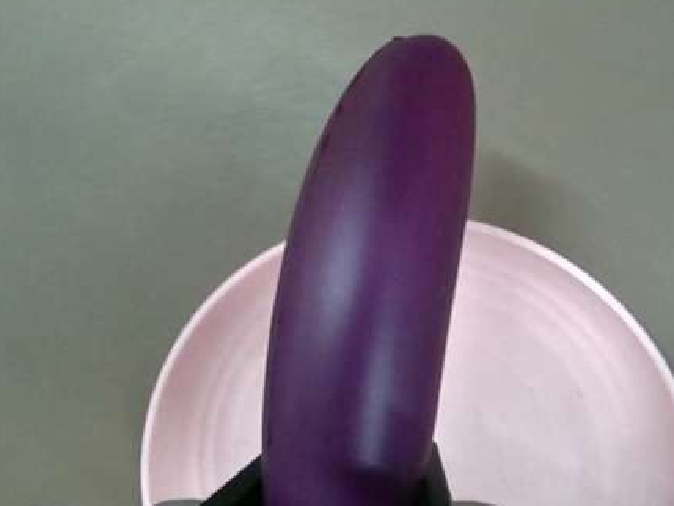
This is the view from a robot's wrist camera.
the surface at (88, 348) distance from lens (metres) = 0.266
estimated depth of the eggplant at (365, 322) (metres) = 0.112
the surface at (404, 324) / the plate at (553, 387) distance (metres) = 0.130
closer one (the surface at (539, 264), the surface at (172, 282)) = surface at (539, 264)
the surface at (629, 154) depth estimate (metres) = 0.214
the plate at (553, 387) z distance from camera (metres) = 0.218
